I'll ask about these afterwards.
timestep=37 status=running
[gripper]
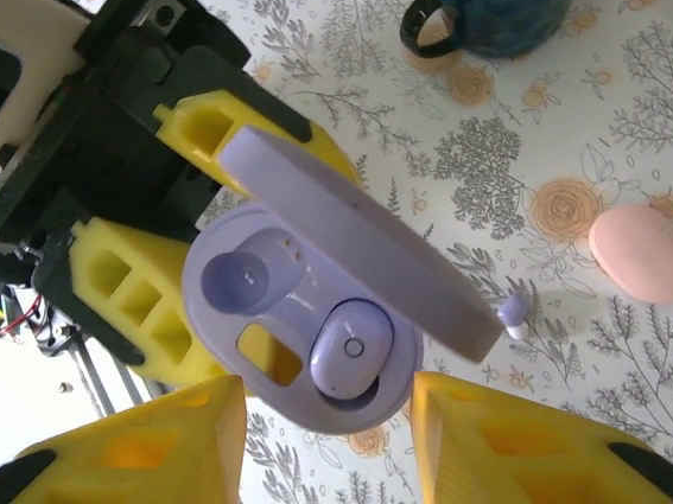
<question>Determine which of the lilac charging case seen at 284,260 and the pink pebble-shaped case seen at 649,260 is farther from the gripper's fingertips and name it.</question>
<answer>the pink pebble-shaped case</answer>
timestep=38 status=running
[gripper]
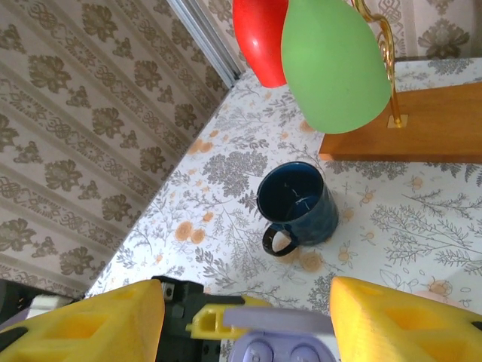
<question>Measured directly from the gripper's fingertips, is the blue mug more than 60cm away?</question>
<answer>nope</answer>
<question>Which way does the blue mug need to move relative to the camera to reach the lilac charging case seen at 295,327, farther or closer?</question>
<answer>closer</answer>
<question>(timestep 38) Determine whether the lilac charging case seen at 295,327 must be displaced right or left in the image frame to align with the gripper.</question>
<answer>left</answer>
